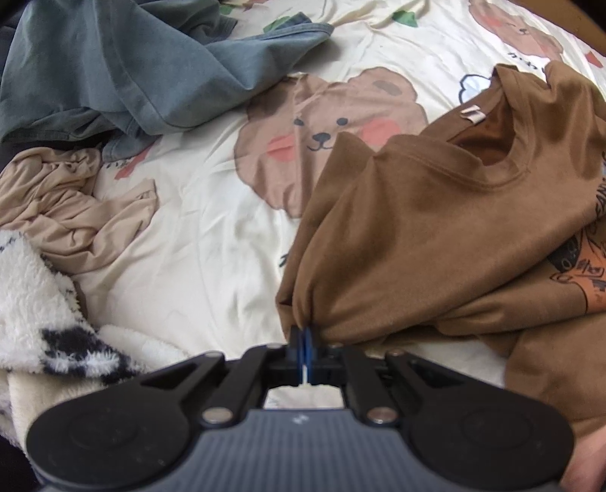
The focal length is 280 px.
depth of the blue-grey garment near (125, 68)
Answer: 7.6 inches.
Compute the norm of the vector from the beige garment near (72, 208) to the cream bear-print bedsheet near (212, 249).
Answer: 7.8 inches.
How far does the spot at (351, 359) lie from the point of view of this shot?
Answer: 3.5 inches.
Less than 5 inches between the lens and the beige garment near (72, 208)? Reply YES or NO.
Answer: NO.
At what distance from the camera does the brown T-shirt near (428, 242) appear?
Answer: 5.2 inches.
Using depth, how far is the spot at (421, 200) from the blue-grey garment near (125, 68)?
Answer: 11.9 inches.
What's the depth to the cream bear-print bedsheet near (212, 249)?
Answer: 8.5 inches.
